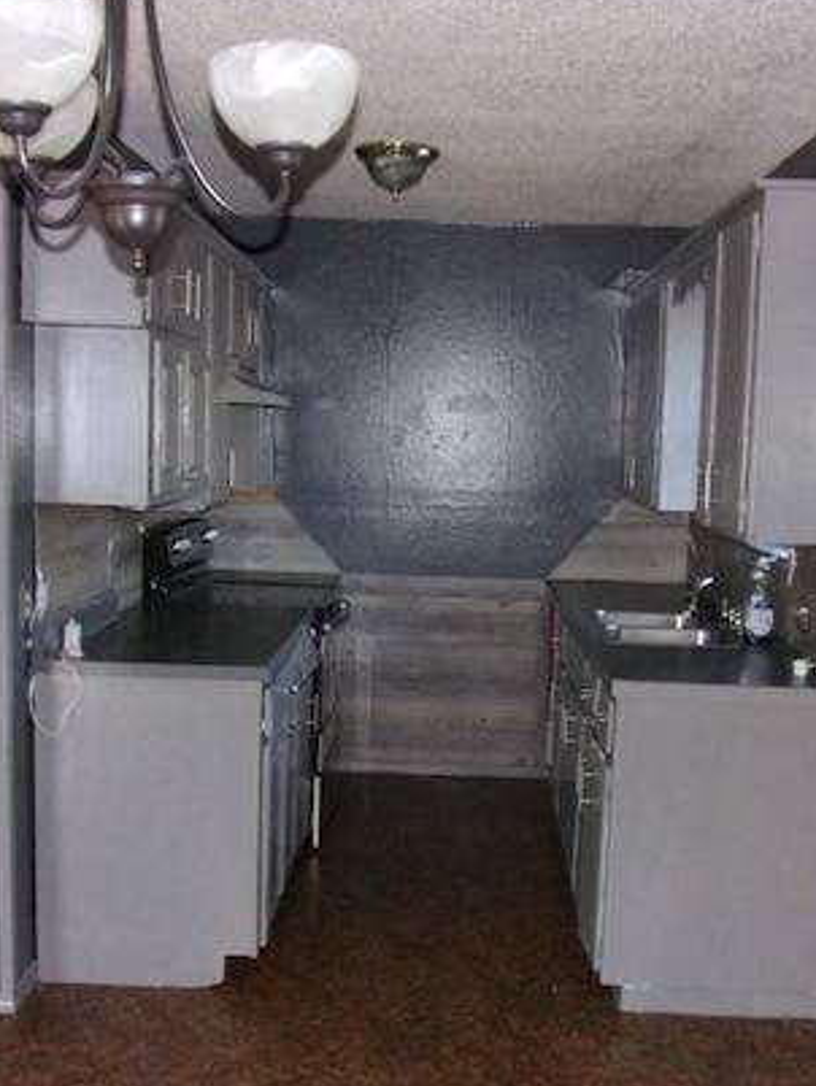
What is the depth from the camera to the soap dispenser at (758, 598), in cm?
414.6
